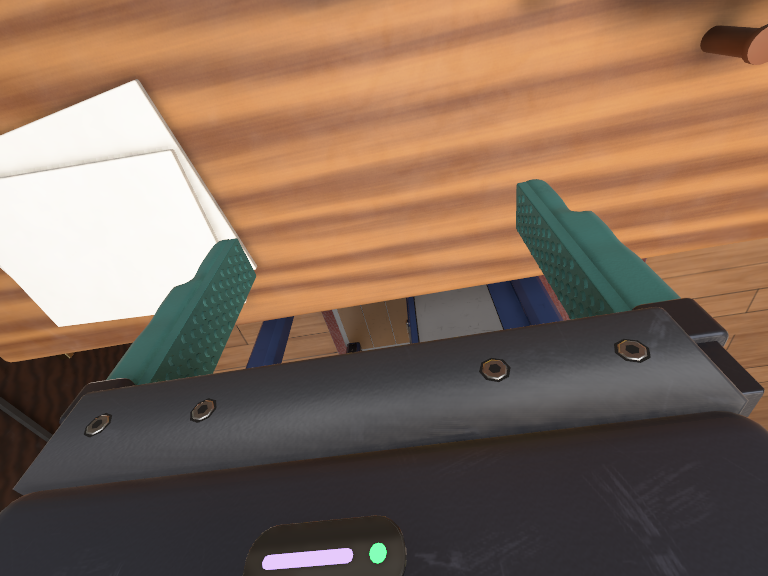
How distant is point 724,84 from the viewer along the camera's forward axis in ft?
1.150

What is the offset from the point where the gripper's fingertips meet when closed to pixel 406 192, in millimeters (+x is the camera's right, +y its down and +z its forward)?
(28, -84, 262)

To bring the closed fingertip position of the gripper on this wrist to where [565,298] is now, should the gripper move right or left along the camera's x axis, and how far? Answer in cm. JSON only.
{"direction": "right", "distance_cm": 5.5}

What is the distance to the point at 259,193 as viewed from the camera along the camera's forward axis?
41.2cm

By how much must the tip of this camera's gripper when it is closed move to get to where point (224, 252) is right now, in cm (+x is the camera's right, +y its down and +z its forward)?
(-5.8, 0.9, -0.8)

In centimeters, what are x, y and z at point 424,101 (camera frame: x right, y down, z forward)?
(3.9, -17.9, 35.7)

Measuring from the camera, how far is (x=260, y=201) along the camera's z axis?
0.418 meters

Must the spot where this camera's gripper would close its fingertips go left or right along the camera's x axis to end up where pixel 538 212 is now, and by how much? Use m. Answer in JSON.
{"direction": "right", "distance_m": 0.053}

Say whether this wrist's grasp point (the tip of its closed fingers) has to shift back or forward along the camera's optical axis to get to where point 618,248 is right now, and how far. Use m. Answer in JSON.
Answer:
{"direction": "back", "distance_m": 0.055}

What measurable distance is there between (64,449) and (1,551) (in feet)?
0.052

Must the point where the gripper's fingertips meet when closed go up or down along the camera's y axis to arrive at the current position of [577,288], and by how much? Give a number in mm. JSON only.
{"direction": "down", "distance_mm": 23}

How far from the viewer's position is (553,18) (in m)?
0.318

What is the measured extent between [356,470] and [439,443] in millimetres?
12

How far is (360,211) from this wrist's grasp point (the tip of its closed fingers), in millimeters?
284

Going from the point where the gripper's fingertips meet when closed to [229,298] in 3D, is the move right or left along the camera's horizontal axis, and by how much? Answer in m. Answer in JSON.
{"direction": "left", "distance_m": 0.054}

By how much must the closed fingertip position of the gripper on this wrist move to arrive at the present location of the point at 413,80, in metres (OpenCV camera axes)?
(0.031, -0.171, 0.195)

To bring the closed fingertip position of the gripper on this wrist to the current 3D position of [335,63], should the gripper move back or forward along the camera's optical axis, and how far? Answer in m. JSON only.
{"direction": "forward", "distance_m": 0.186}

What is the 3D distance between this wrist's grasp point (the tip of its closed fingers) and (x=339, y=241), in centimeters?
30.5

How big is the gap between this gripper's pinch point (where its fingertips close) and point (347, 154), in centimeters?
26.5

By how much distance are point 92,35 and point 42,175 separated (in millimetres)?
154
